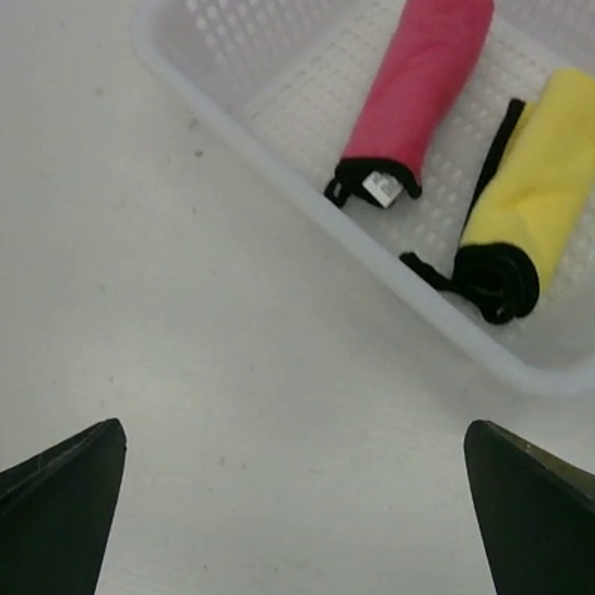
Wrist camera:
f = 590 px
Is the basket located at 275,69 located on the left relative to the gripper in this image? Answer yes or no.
yes

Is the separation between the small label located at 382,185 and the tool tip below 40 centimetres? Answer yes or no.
yes

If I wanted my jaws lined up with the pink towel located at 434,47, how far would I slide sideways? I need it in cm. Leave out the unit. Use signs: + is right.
9

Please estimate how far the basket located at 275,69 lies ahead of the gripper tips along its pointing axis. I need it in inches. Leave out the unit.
15

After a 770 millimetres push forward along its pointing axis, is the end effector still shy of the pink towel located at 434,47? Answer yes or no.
no

